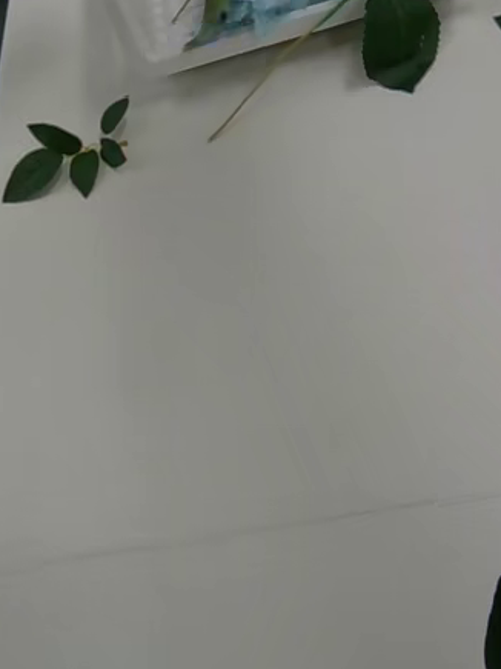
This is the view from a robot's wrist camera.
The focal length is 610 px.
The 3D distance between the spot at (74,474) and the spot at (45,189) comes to 30 cm.
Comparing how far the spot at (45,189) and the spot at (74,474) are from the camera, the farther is the spot at (45,189).
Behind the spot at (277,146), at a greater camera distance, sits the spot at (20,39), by 17 cm.
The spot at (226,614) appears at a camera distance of 38 cm.
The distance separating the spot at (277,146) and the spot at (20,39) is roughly 41 cm.
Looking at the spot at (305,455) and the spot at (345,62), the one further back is the spot at (345,62).
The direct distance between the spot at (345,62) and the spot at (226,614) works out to 50 cm.
